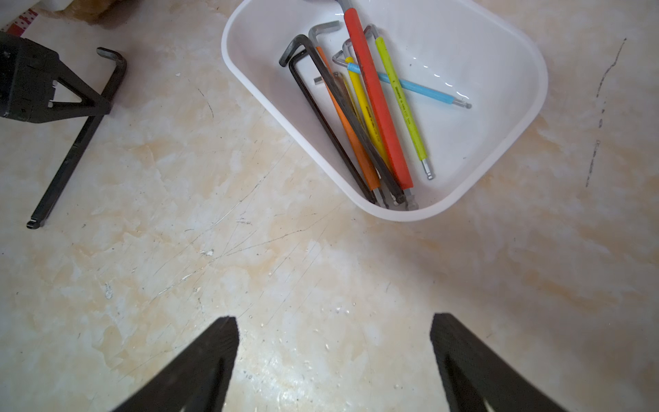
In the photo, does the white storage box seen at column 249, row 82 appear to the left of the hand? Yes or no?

Yes.

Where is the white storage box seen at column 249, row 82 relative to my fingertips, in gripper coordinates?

Left 71 millimeters, up 86 millimeters and forward 156 millimeters.

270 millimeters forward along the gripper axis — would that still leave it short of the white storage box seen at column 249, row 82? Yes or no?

No.

